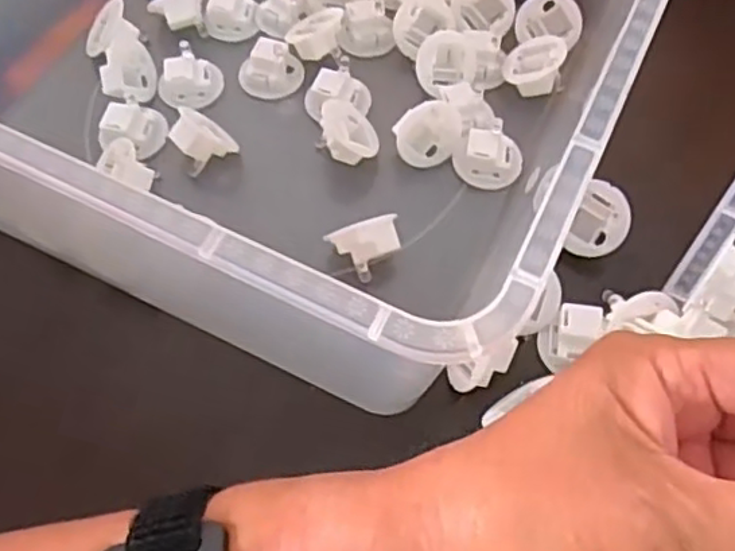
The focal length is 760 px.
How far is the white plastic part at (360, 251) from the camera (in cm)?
32.7
